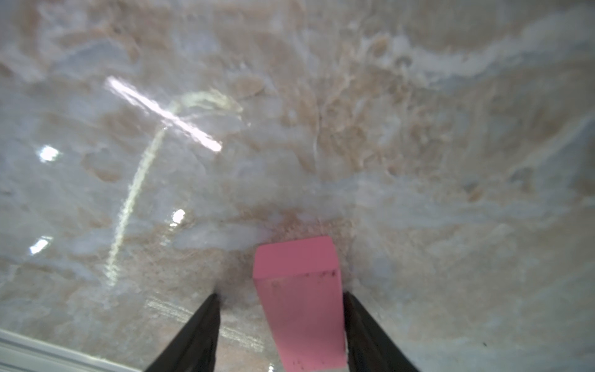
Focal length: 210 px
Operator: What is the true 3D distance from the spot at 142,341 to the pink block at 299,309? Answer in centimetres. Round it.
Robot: 10 cm
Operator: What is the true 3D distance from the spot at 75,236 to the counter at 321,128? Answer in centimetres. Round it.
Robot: 10 cm
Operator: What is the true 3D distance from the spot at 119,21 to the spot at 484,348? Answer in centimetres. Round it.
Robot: 20 cm
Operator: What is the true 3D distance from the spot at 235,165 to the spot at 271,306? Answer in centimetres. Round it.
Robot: 5 cm
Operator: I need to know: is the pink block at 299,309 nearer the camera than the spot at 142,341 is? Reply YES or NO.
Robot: YES
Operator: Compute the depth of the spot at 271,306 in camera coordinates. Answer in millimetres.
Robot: 73 mm
